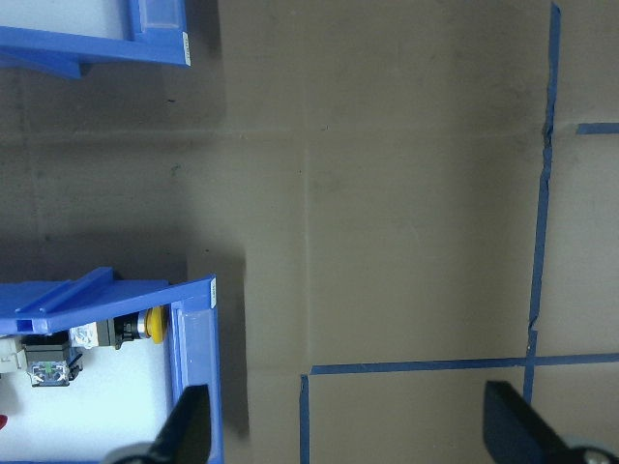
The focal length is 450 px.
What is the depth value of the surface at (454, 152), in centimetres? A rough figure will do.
Maybe 43 centimetres.
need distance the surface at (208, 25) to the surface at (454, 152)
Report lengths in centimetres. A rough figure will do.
Approximately 25 centimetres.
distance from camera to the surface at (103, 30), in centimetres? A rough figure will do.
It's 38 centimetres away.
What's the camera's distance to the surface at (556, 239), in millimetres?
450 millimetres, roughly.
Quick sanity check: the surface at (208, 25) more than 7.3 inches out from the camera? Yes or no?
yes
